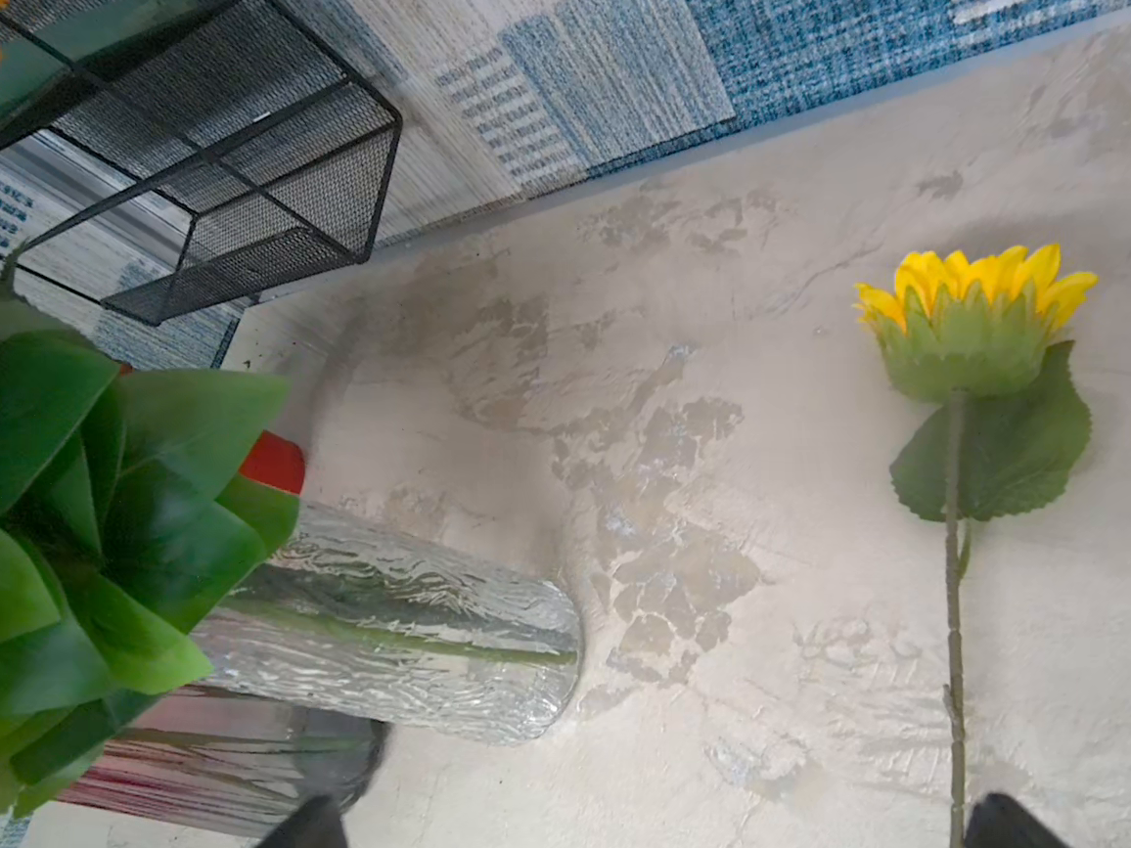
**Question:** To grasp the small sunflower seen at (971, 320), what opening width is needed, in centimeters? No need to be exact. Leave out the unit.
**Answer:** 5

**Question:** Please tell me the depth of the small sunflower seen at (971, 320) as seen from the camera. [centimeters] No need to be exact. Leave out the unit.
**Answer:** 25

